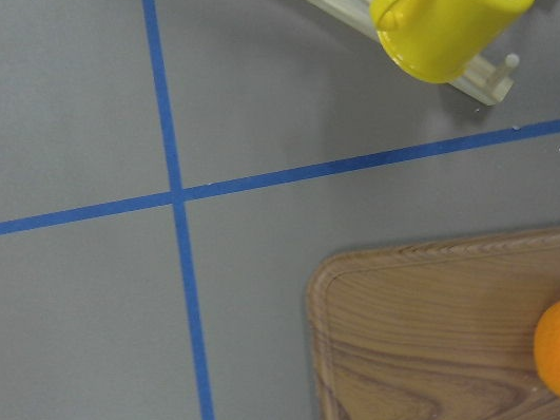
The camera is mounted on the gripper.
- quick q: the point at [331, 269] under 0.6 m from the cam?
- yes
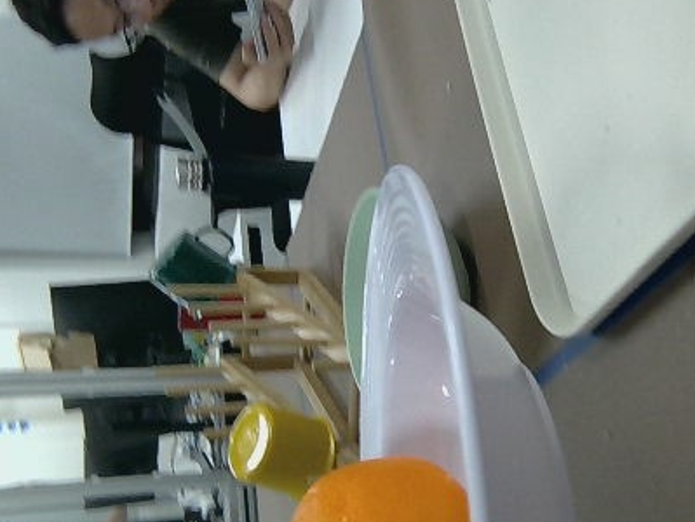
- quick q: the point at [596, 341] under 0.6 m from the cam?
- yes
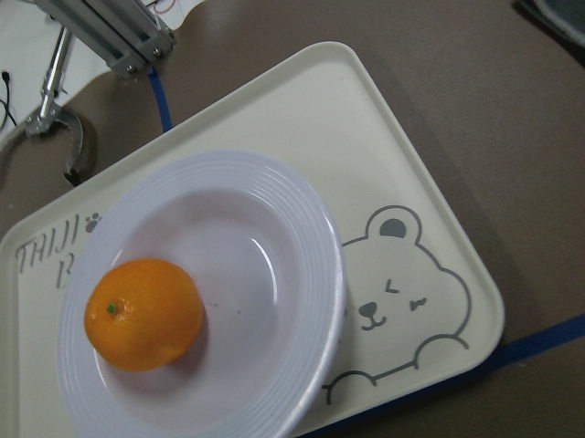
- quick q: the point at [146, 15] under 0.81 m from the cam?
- yes
